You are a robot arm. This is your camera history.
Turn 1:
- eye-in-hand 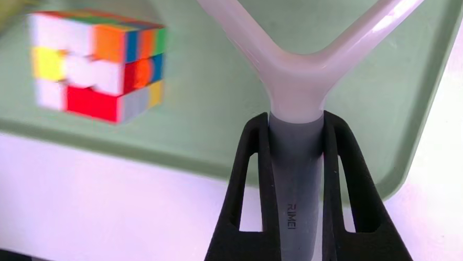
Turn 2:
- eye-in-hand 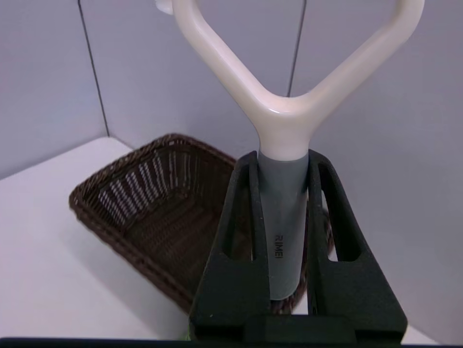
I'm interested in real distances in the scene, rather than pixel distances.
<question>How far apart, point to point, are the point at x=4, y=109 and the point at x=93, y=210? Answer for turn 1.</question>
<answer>about 112 mm</answer>
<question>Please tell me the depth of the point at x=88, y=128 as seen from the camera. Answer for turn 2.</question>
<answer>about 640 mm</answer>
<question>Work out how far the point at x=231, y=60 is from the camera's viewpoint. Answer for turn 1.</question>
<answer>about 238 mm</answer>
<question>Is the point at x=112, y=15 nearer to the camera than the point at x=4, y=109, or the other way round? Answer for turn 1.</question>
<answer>the point at x=112, y=15</answer>
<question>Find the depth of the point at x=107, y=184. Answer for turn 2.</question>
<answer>about 426 mm</answer>
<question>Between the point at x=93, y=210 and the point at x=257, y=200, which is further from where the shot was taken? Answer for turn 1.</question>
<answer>the point at x=93, y=210</answer>
